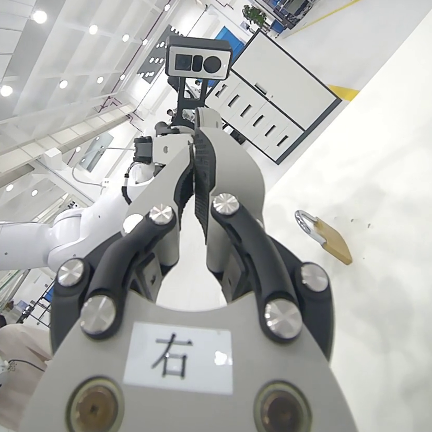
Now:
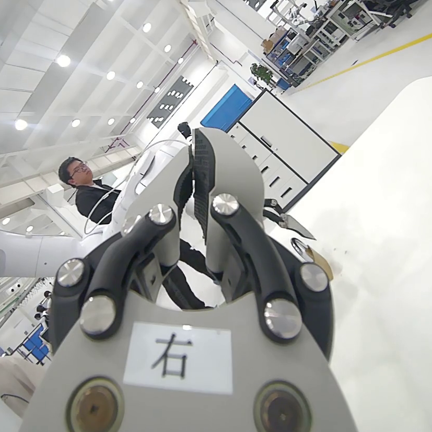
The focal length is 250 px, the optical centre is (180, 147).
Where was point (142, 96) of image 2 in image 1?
[130, 50]
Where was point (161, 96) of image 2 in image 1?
[150, 49]
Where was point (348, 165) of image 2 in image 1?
[365, 108]
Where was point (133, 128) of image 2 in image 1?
[124, 85]
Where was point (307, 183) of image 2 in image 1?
[304, 130]
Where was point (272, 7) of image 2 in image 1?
out of view
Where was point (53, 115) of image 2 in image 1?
[34, 77]
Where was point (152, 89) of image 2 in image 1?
[139, 42]
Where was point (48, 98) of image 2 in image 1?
[26, 59]
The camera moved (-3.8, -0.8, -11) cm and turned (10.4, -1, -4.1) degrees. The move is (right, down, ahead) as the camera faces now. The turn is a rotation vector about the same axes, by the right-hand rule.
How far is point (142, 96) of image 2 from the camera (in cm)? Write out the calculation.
Match in image 1: (130, 50)
Lens distortion: small
Without the rotation = (130, 50) rotated by (-10.4, 1, 4.1) degrees = (142, 97)
Disparity in y = 97 - 96 = 1 px, too small to triangulate
Estimated depth ≈ 650.4 cm
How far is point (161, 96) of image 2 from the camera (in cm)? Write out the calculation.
Match in image 1: (150, 49)
Lens distortion: small
Without the rotation = (150, 49) rotated by (-10.4, 1, 4.1) degrees = (161, 97)
Disparity in y = 97 - 96 = 1 px, too small to triangulate
Estimated depth ≈ 646.4 cm
